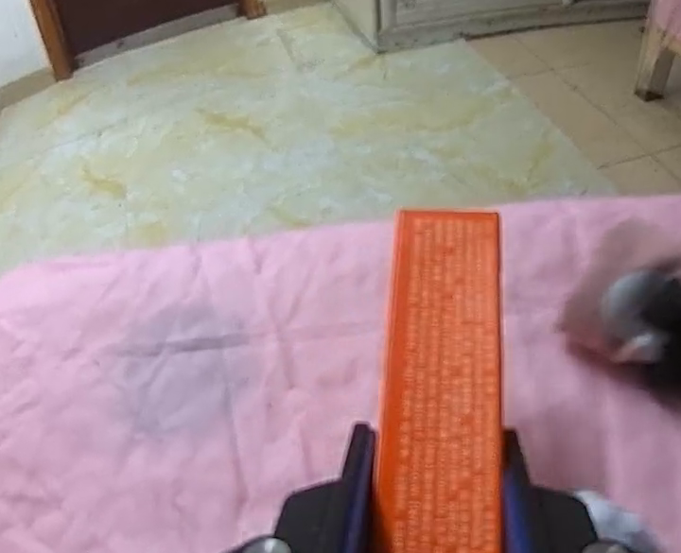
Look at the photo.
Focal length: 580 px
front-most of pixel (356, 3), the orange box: The orange box.
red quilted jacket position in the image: No red quilted jacket in this image.
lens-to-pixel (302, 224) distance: 1.370m.
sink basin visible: False.
